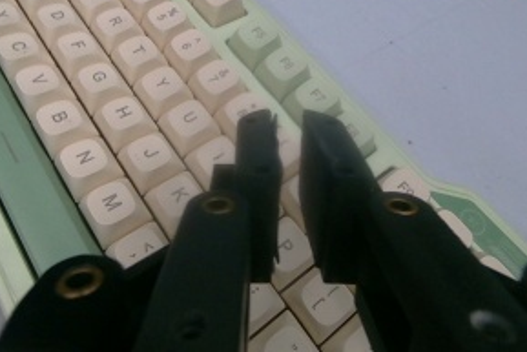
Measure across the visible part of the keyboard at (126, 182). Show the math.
Physical size ~ 13.7 cm
Opposite edges: (8, 311), (274, 21)
Size in the image = sqrt((274 - 8)**2 + (311 - 21)**2) = 394 px
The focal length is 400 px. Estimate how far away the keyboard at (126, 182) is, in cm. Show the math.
Distance = focal length * physical size / size in the image = 400 * 13.7 / 394 = 13.9 cm
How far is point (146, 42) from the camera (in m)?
0.160
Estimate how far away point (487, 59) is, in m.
0.251
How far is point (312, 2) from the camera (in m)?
0.248
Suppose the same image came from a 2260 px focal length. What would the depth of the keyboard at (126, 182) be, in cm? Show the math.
Distance = focal length * physical size / size in the image = 2260 * 13.7 / 394 = 78.6 cm
